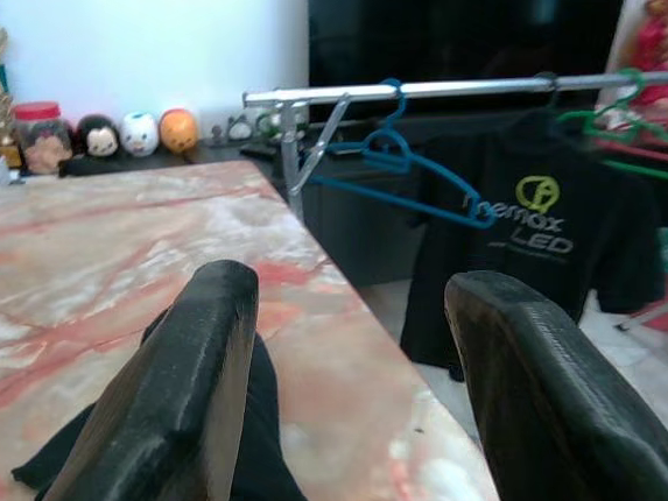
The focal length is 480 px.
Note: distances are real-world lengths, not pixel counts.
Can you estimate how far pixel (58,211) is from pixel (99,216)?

5.7 centimeters

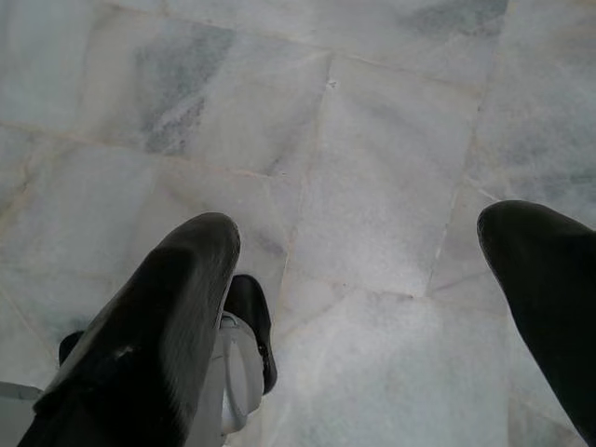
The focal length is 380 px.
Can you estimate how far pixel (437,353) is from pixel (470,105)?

43.3 centimeters

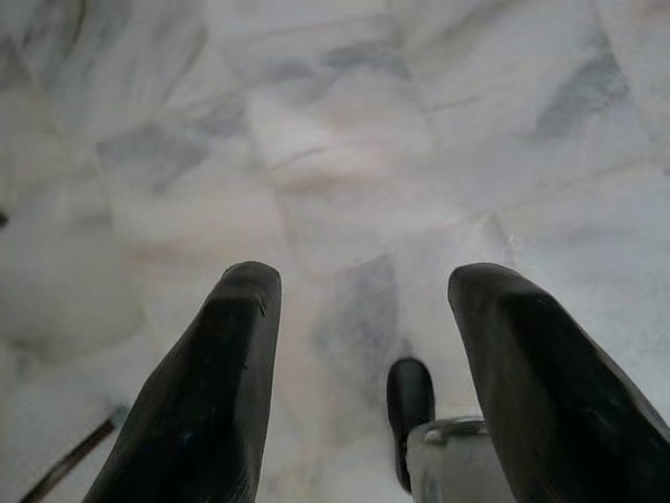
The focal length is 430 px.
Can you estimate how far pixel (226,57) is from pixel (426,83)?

36.1 centimeters

